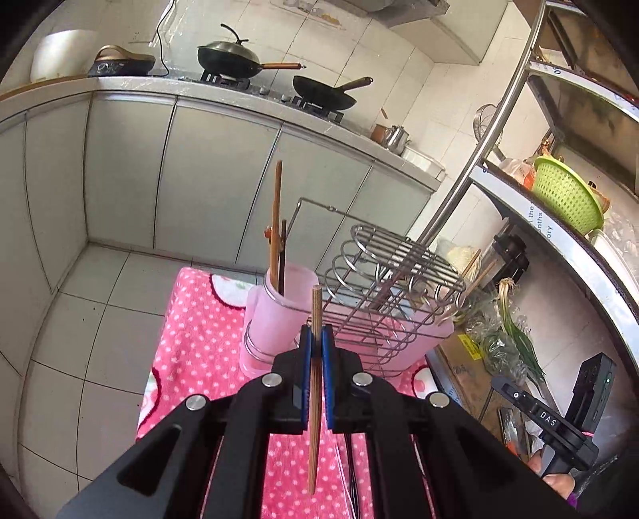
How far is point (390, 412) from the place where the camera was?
0.061 meters

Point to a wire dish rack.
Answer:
(383, 288)

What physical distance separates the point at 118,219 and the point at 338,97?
3.537 feet

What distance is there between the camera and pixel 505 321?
521 mm

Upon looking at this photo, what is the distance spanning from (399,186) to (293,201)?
480mm

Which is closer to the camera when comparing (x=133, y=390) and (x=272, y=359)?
(x=272, y=359)

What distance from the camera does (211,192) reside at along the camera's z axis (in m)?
0.854

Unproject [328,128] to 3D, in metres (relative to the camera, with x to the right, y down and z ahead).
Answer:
(0.041, -0.515, 0.787)

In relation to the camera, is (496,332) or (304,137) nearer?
(496,332)

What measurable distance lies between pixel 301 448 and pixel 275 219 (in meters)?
0.286

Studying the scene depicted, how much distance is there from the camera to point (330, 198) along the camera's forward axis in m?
0.999

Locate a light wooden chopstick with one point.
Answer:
[315,399]

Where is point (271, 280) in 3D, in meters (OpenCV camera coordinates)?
(-0.047, 0.010, 0.250)

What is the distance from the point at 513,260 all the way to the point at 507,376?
0.332 meters

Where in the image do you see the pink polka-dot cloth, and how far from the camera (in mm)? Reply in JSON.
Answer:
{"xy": [191, 319], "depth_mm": 334}

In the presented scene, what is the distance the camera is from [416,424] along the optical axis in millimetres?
63

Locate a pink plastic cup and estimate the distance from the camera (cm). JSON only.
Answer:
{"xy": [271, 315], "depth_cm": 25.3}

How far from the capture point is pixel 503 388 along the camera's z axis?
0.655ft

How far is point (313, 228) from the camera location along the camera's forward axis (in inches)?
42.58

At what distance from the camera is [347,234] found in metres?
1.147

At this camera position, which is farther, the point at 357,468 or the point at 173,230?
the point at 173,230
